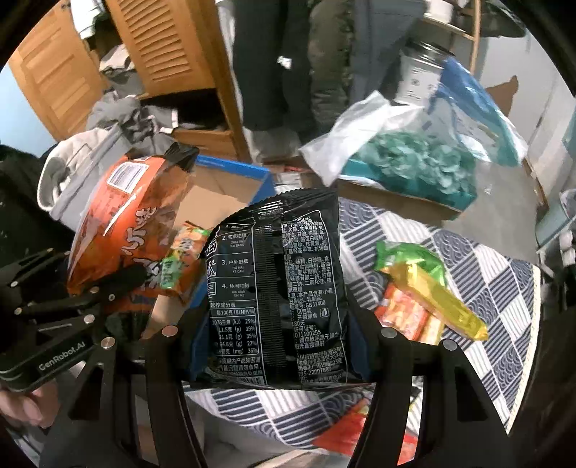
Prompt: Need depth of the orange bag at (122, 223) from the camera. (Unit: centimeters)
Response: 11.1 cm

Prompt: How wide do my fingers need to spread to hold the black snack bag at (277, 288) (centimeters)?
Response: 6.1 cm

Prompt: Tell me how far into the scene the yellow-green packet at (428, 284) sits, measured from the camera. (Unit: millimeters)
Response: 228 mm

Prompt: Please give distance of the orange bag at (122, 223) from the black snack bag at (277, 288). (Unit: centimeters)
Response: 10.0 cm

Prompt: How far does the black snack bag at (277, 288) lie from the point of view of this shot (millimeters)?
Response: 94 mm

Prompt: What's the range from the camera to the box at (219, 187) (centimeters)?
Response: 40.8 cm

